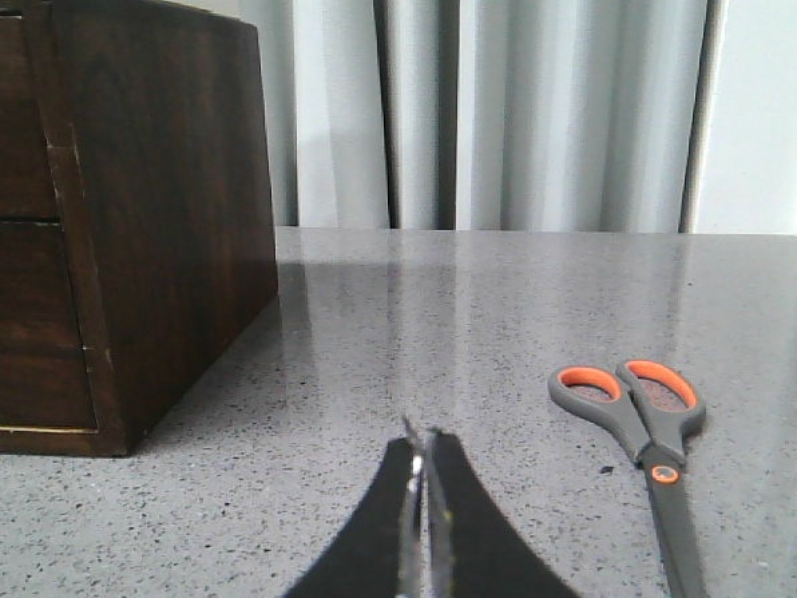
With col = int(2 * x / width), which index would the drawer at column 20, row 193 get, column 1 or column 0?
column 0
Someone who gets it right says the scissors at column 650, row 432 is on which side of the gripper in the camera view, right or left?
right
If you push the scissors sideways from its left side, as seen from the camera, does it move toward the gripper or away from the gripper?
away from the gripper
